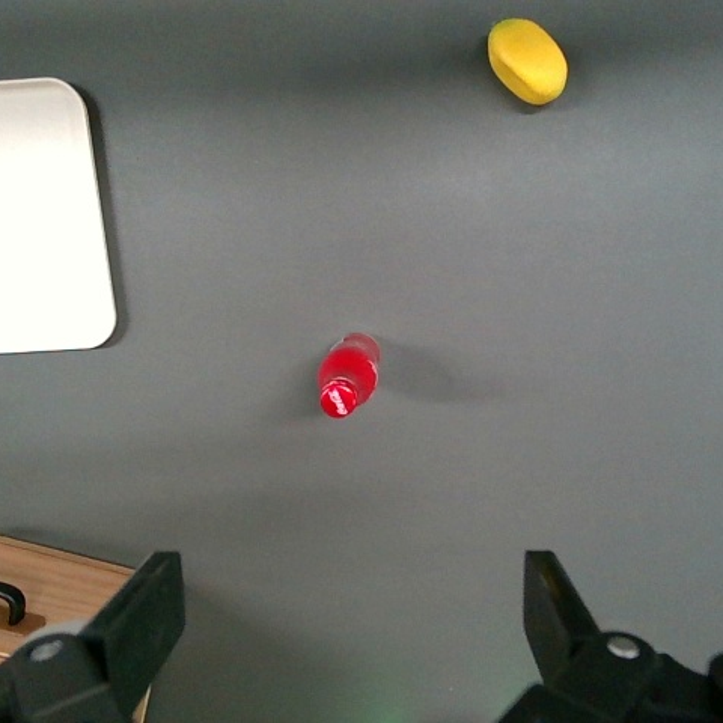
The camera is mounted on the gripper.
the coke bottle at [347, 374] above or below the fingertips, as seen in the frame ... above
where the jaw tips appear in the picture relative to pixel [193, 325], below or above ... below
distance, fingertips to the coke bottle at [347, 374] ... 32.8 centimeters
